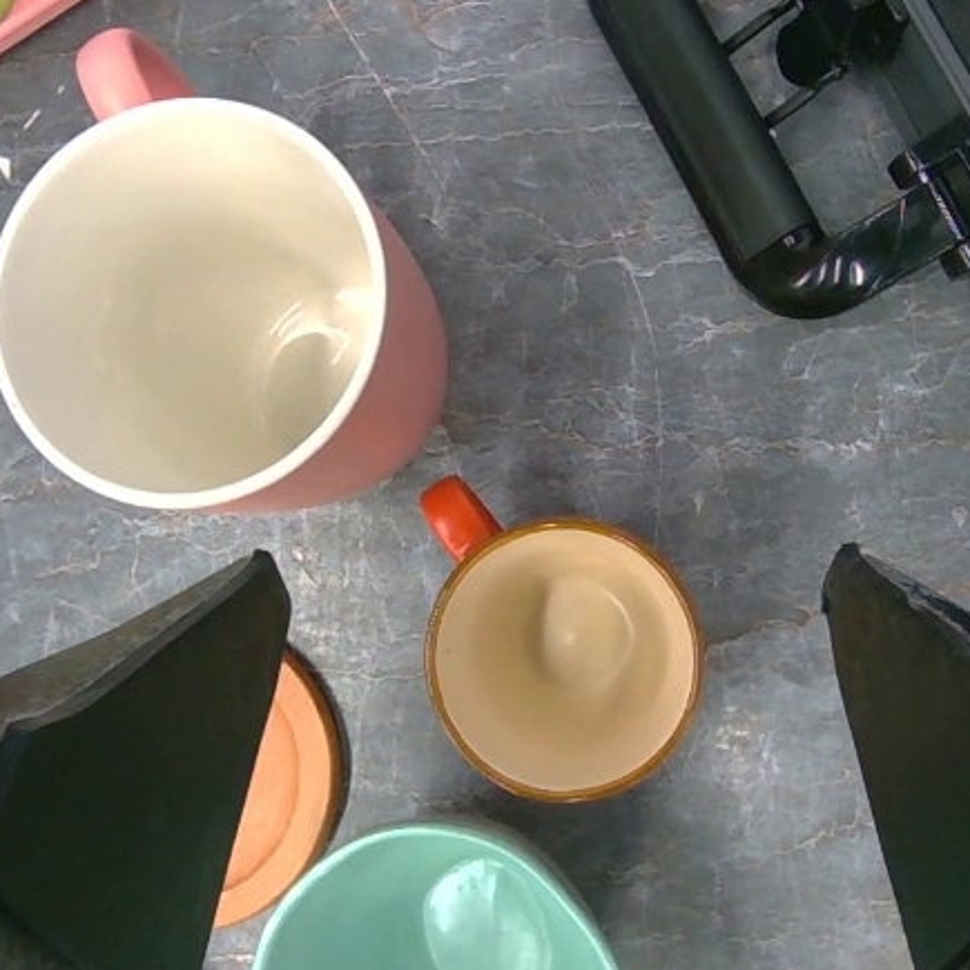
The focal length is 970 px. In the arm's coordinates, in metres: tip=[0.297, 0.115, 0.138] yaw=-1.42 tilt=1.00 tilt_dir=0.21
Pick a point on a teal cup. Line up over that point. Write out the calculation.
Teal cup: at (433, 915)
Going straight down, the gripper lands at: (595, 573)
Error right in the image: about -0.047 m
Error up in the image: about -0.096 m
Image right, in the arm's axes = (cos(yaw), sin(yaw)) = (cos(-1.42), sin(-1.42)) = (0.150, -0.989)
Image up, in the arm's axes = (-sin(yaw), cos(yaw)) = (0.989, 0.150)
Move = error right * image right + error up * image up = -0.047 * (0.150, -0.989) + (-0.096) * (0.989, 0.150) = (-0.102, 0.032) m
New position = tip + move = (0.297, 0.115) + (-0.102, 0.032) = (0.195, 0.147) m
Distance to move = sqrt((-0.102)^2 + 0.032^2) = 0.107 m
Lined up to begin with (within 0.02 m)? 0.107 >= 0.02, so no
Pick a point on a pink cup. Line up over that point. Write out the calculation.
Pink cup: at (217, 331)
Going straight down, the gripper lands at: (595, 573)
Error right in the image: about -0.101 m
Error up in the image: about 0.066 m
Image right, in the arm's axes = (cos(yaw), sin(yaw)) = (cos(-1.42), sin(-1.42)) = (0.150, -0.989)
Image up, in the arm's axes = (-sin(yaw), cos(yaw)) = (0.989, 0.150)
Move = error right * image right + error up * image up = -0.101 * (0.150, -0.989) + 0.066 * (0.989, 0.150) = (0.050, 0.110) m
New position = tip + move = (0.297, 0.115) + (0.050, 0.110) = (0.347, 0.225) m
Distance to move = sqrt(0.050^2 + 0.110^2) = 0.121 m
Lined up to begin with (within 0.02 m)? 0.121 >= 0.02, so no
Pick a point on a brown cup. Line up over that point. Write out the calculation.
Brown cup: at (565, 625)
Going straight down, the gripper lands at: (595, 573)
Error right in the image: about -0.009 m
Error up in the image: about -0.015 m
Image right, in the arm's axes = (cos(yaw), sin(yaw)) = (cos(-1.42), sin(-1.42)) = (0.150, -0.989)
Image up, in the arm's axes = (-sin(yaw), cos(yaw)) = (0.989, 0.150)
Move = error right * image right + error up * image up = -0.009 * (0.150, -0.989) + (-0.015) * (0.989, 0.150) = (-0.016, 0.007) m
New position = tip + move = (0.297, 0.115) + (-0.016, 0.007) = (0.281, 0.122) m
Distance to move = sqrt((-0.016)^2 + 0.007^2) = 0.017 m
Lined up to begin with (within 0.02 m)? 0.017 < 0.02, so yes
